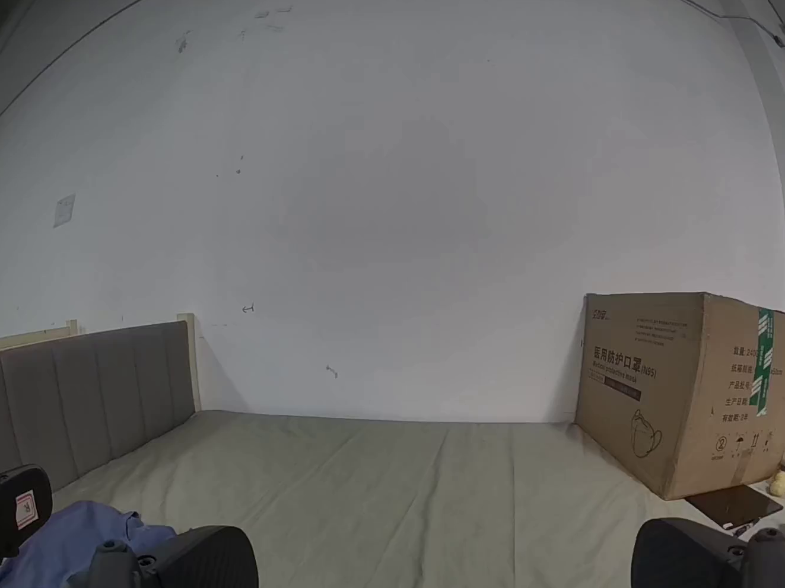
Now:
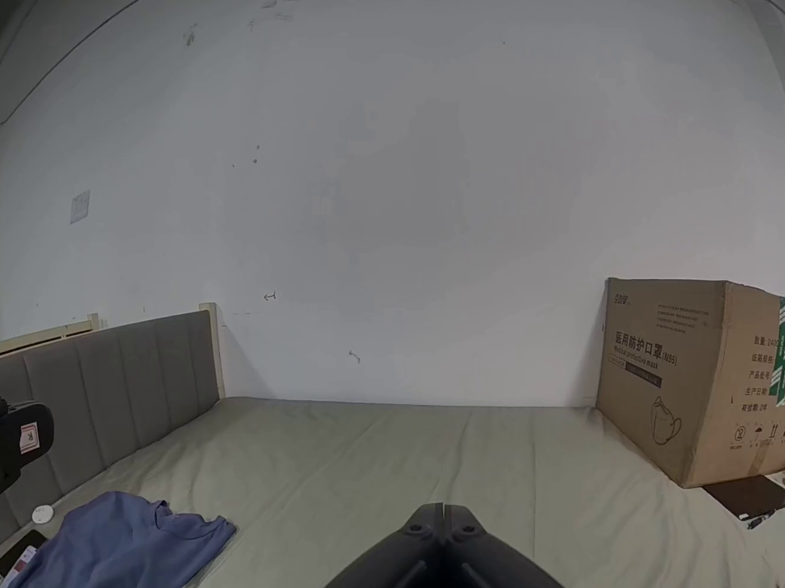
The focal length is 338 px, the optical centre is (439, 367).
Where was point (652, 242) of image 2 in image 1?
[631, 258]
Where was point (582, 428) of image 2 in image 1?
[561, 443]
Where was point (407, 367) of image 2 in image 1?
[385, 382]
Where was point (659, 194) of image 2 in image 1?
[638, 210]
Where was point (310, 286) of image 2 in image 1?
[288, 299]
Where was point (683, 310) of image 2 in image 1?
[661, 323]
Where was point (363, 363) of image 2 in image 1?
[340, 377]
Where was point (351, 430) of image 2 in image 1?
[327, 445]
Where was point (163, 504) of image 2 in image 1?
[134, 515]
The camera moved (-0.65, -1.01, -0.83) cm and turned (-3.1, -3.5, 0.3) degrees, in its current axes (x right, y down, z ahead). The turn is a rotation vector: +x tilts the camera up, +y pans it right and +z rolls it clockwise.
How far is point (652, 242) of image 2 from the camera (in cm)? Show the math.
Same point in image 1: (631, 258)
Lens distortion: too large to triangulate
Estimated depth ≈ 108.5 cm
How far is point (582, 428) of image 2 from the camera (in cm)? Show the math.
Same point in image 1: (561, 443)
Lens distortion: too large to triangulate
Estimated depth ≈ 102.8 cm
